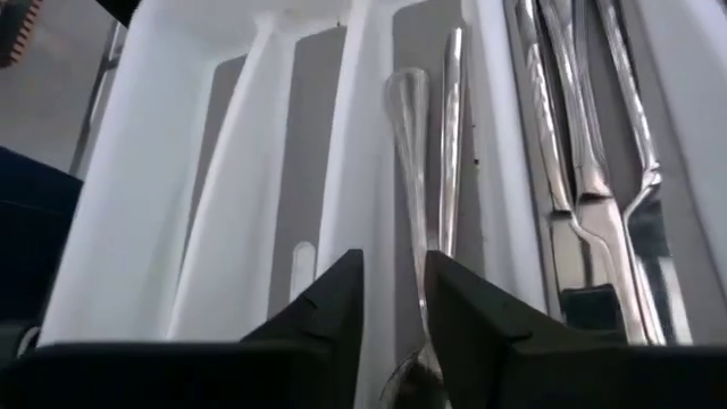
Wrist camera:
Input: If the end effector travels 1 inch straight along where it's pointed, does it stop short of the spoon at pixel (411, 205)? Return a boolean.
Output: true
